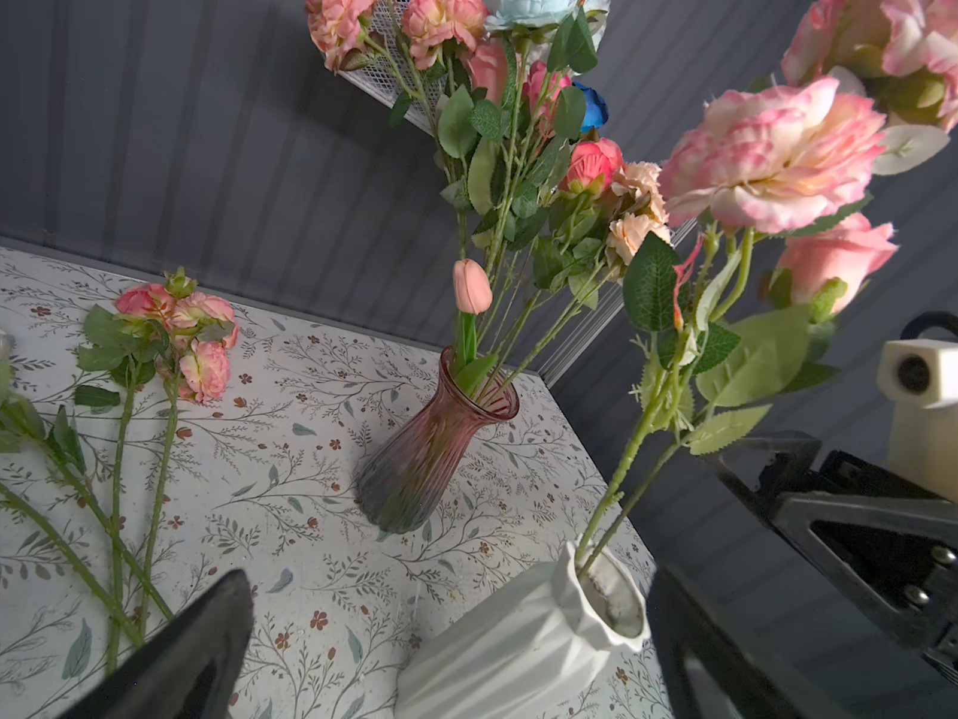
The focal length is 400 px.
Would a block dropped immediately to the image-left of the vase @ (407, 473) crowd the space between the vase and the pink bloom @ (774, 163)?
No.

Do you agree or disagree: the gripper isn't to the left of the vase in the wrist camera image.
Agree.

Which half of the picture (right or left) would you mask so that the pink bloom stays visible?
Left.

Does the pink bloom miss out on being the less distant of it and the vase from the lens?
No.

